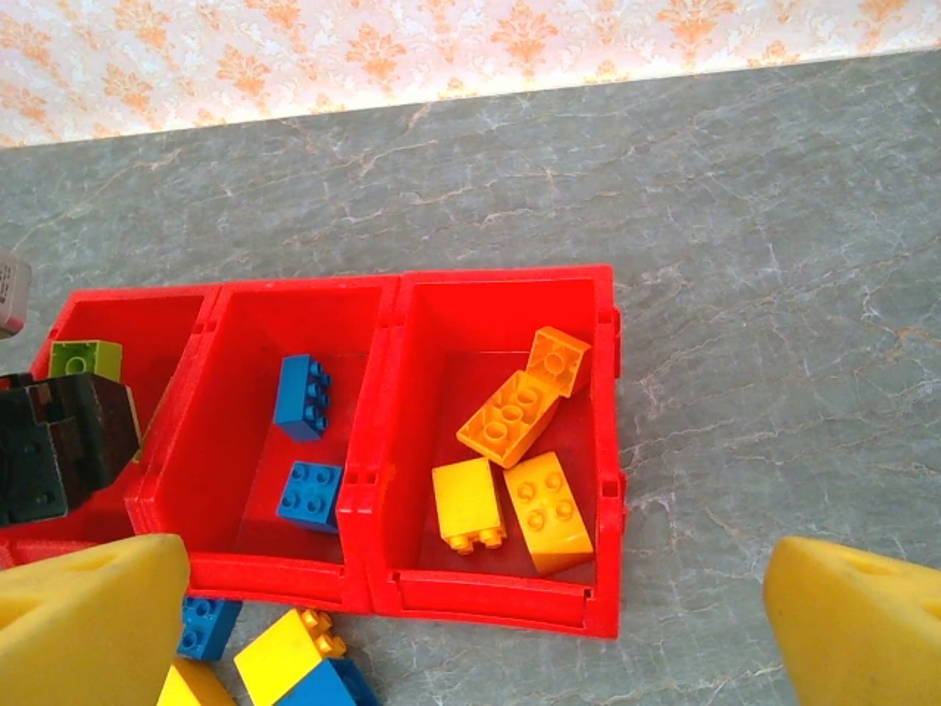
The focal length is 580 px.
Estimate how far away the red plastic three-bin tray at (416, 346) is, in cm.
32.2
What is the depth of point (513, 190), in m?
0.462
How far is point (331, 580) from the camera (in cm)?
29.1
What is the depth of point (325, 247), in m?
0.473
